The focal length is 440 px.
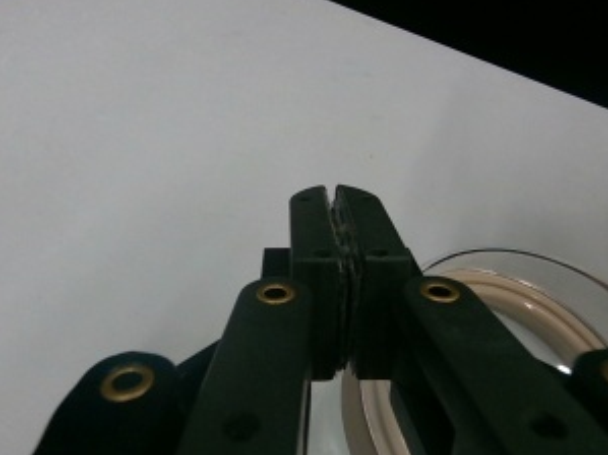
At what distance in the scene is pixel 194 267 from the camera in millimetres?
225

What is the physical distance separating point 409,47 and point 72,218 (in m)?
0.338

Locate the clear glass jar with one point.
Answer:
(521, 315)

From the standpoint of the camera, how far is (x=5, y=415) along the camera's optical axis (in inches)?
6.55

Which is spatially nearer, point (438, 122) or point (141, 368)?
point (141, 368)

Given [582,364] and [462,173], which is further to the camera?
[462,173]

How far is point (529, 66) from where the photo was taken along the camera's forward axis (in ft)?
1.773

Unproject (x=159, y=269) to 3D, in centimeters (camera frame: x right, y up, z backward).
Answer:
(-7.2, -2.1, -22.0)

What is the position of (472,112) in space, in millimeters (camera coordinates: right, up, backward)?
(141, 96, -371)

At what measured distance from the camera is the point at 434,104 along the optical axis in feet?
1.207

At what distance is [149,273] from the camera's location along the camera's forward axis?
0.715 ft

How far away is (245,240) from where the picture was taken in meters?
0.243

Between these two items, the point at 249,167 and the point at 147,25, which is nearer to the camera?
the point at 249,167

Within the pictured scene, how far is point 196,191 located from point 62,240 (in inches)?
2.95

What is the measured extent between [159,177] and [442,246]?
0.571ft

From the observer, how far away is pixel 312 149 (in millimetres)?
302

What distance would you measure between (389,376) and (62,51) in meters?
0.338

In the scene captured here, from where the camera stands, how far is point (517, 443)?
0.045 meters
